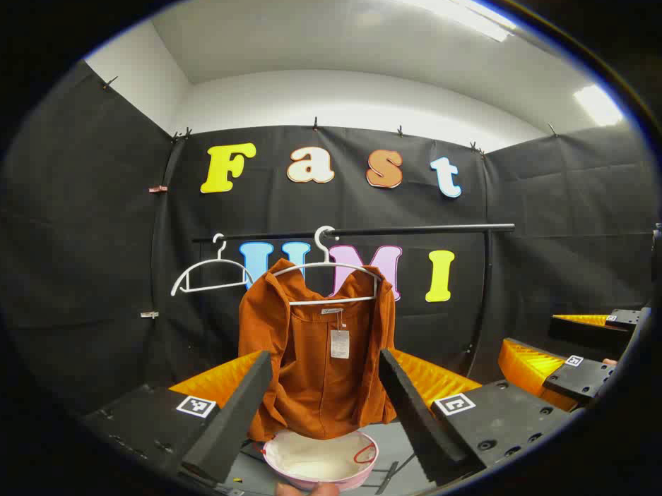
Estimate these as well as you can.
How far is the orange shirt at 318,359 from me, looking through this camera in millimetres?
Answer: Around 548 mm.
Which is at a greater distance from the camera, the point at 154,311 or the point at 347,396?
Answer: The point at 154,311.
What's the front-to-back distance from the point at 306,413 to the point at 208,202, relative to the camera in millimetres?
Answer: Around 503 mm.
What's the distance between the orange shirt at 318,359 and the point at 399,344 in millimetres?
Answer: Around 635 mm.
